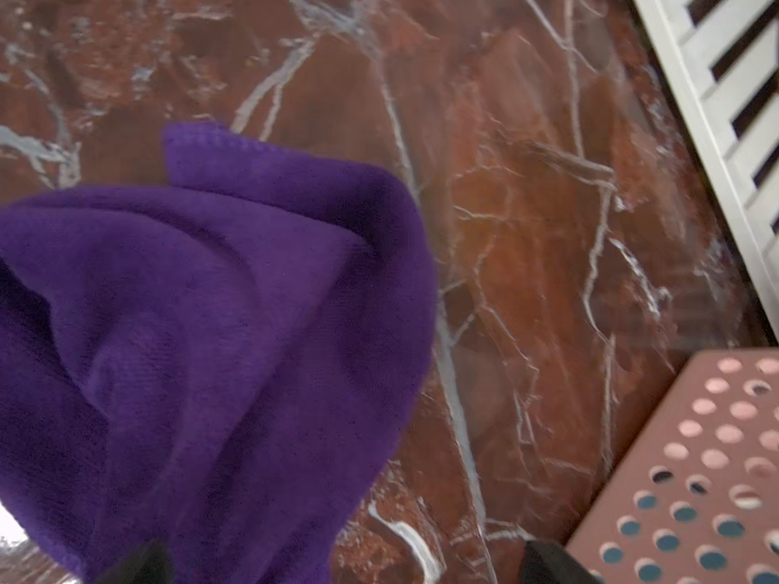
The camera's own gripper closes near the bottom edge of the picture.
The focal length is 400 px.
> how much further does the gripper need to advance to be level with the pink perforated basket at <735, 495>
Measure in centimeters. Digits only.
5.4
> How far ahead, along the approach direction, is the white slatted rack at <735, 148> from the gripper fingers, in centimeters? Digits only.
17.6
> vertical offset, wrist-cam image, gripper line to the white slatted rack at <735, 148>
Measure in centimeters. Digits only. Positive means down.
-7.8
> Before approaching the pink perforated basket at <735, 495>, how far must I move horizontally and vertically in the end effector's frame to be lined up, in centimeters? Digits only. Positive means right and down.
15.9, 3.7
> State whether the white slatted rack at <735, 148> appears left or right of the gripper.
right
